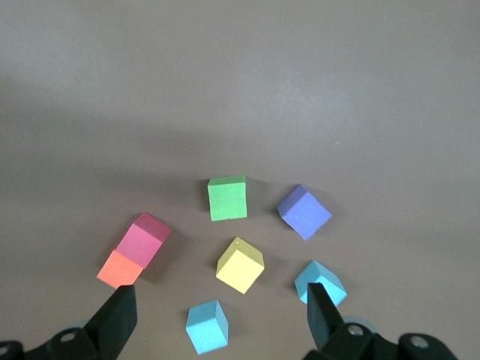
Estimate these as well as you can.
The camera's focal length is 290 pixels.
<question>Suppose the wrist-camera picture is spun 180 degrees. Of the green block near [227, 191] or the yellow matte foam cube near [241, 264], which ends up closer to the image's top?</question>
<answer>the yellow matte foam cube</answer>
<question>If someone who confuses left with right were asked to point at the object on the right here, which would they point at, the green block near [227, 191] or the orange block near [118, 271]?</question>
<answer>the orange block</answer>
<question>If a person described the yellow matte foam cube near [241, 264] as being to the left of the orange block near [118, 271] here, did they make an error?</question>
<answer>yes</answer>
